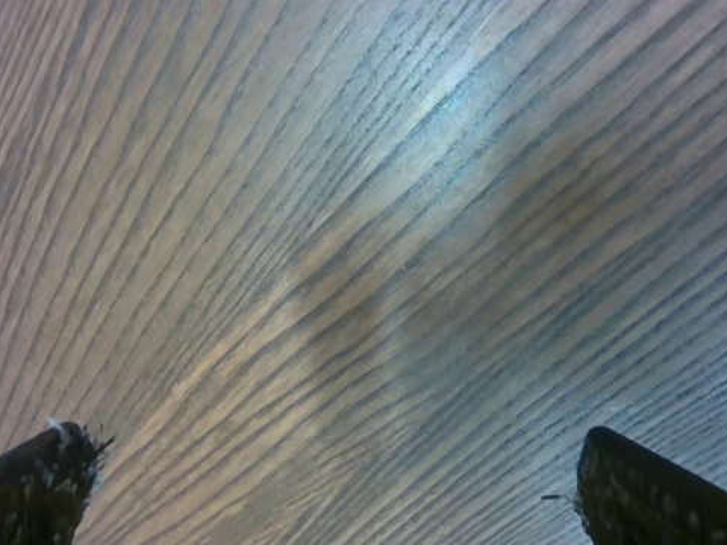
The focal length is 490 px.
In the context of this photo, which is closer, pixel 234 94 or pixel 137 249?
pixel 234 94

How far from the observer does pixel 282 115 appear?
15.9cm

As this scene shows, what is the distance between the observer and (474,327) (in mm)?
157

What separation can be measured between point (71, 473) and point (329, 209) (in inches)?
4.08

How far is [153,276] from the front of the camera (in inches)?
7.46

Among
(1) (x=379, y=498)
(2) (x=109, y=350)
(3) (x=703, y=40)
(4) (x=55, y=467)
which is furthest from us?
(2) (x=109, y=350)

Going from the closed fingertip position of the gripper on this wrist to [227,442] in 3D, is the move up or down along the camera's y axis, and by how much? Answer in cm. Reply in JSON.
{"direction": "down", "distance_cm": 3.5}

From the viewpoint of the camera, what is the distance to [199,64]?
0.534 feet

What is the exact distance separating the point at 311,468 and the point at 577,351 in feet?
0.35

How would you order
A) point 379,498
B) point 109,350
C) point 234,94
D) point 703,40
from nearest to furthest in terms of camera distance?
point 703,40 → point 234,94 → point 379,498 → point 109,350

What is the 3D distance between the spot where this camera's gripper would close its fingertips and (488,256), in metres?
0.08

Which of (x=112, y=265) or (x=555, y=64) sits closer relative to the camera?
(x=555, y=64)

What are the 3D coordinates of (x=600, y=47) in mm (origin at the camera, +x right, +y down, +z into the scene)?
(61, -58, 129)

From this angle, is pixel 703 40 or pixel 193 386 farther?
pixel 193 386

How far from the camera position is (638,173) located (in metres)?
0.13

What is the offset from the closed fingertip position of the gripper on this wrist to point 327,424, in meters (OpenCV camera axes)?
(-0.009, 0.022, 0.087)

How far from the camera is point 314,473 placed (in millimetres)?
189

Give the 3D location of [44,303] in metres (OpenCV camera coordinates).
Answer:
(-0.142, 0.014, 0.211)

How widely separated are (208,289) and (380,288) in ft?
0.22

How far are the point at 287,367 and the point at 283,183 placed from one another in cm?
6.7

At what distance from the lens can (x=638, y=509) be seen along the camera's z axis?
0.08m

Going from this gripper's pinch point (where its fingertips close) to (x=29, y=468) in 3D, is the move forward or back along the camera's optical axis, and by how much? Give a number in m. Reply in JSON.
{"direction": "back", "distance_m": 0.023}

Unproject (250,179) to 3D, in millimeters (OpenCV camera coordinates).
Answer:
(-39, -32, 167)

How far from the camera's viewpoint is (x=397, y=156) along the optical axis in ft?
0.49

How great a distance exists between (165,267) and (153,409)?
6.5cm

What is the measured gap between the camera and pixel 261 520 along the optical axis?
0.20m

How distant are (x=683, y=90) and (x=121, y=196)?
185 mm
